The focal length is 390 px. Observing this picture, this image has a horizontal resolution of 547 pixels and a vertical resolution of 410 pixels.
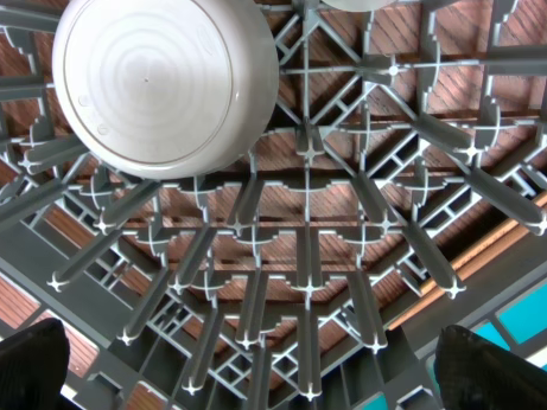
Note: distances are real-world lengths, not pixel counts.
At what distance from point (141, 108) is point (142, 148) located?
2.0cm

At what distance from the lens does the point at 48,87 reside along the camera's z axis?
0.846 ft

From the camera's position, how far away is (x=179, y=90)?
0.175 metres

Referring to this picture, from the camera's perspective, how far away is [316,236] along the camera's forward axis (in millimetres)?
280

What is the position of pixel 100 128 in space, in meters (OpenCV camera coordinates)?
(-0.085, -0.038, 0.185)

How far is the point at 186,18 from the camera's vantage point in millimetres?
165

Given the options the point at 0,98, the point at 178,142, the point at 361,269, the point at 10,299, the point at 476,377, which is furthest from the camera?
the point at 10,299

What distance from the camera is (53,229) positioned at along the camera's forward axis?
1.011ft

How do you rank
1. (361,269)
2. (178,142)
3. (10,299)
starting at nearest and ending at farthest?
1. (178,142)
2. (361,269)
3. (10,299)

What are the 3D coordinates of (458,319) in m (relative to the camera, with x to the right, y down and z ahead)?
(0.119, 0.074, 0.254)

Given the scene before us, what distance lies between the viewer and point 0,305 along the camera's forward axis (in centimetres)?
33.9

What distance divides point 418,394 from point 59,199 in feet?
0.941

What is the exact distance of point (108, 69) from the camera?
175 millimetres

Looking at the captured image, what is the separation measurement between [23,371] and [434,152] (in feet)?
0.834

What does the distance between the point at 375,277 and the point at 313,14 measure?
0.184 meters

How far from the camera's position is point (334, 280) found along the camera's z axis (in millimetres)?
301

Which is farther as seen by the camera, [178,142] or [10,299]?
[10,299]

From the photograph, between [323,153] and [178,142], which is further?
[323,153]

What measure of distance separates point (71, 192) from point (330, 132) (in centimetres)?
19.8

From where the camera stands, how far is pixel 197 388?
253 millimetres

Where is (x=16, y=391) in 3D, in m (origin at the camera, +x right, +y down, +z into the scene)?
(-0.051, 0.037, 0.073)

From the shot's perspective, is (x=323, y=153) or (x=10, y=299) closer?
(x=323, y=153)

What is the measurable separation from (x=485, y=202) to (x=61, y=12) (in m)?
0.298
